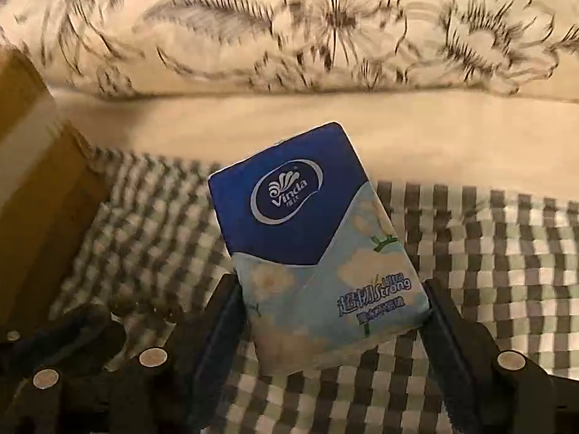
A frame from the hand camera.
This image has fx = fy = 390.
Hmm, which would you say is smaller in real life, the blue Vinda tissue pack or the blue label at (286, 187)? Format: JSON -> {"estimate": "blue label"}
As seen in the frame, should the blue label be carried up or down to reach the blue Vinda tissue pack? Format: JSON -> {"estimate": "down"}
